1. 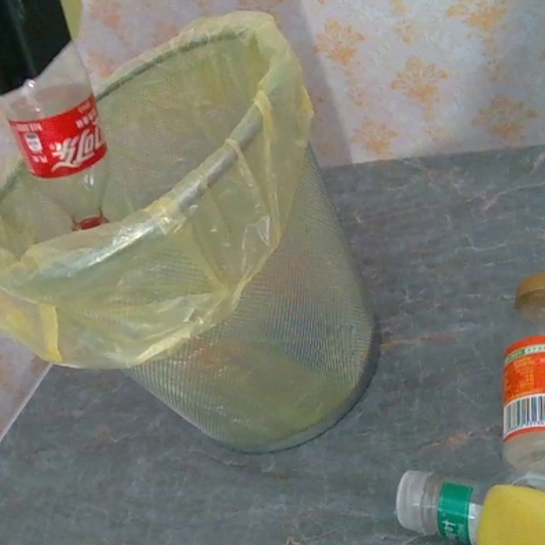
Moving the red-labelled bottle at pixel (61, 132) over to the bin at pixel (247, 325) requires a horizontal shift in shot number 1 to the right.
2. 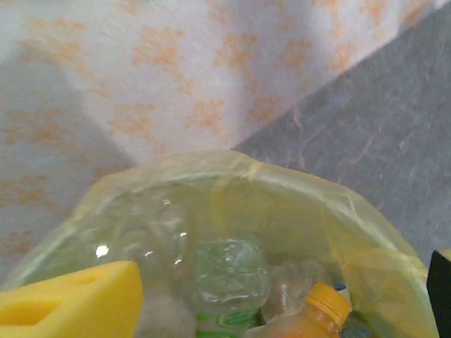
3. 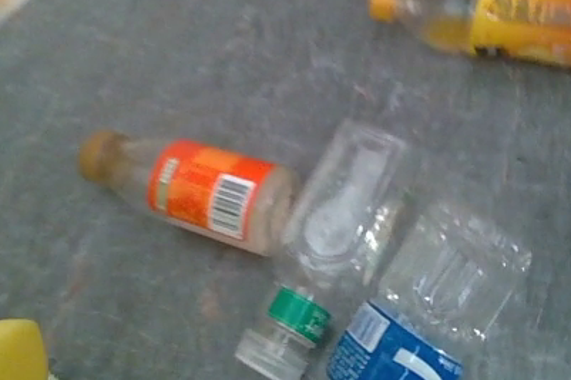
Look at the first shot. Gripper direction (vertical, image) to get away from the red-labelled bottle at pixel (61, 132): down.
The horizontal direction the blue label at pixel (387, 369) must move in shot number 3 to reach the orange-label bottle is left.
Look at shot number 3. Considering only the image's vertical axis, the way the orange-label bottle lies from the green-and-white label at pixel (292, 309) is up.
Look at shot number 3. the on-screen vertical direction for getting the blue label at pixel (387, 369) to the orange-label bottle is up
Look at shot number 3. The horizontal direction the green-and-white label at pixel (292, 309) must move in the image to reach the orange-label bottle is left.
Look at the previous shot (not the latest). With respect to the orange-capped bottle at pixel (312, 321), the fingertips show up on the left side of the frame.
